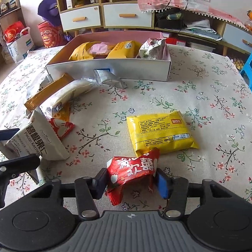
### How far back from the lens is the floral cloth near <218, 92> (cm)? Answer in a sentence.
That's 24.9 centimeters.

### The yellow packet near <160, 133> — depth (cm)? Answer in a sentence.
Its depth is about 17.0 centimeters.

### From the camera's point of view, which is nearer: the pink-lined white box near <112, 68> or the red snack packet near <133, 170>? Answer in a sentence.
The red snack packet is nearer the lens.

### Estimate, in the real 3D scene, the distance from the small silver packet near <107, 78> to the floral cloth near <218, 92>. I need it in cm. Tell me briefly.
22.1 centimeters

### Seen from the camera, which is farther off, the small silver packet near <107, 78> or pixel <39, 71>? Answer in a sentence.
Pixel <39, 71> is further away.

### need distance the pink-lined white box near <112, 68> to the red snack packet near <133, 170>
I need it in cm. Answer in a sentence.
They're about 20.1 centimeters apart.

